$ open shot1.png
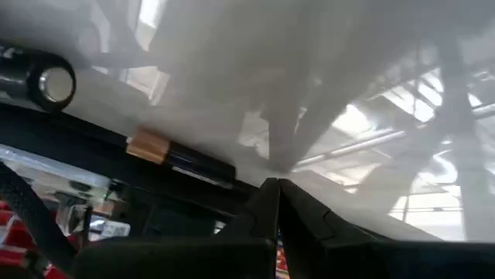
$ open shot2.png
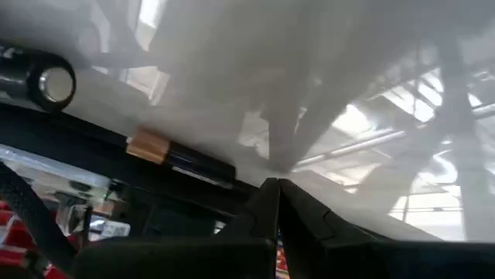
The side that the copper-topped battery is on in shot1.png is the left.
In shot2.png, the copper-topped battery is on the left.
